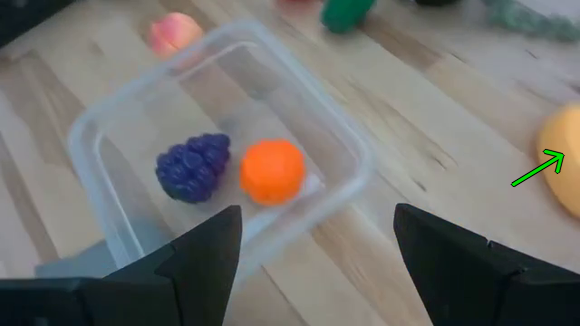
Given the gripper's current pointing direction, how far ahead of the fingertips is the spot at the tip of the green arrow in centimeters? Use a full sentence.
In the pointing direction, the distance still to close between the jaws and the spot at the tip of the green arrow is 10 cm.

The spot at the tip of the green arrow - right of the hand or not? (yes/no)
Yes

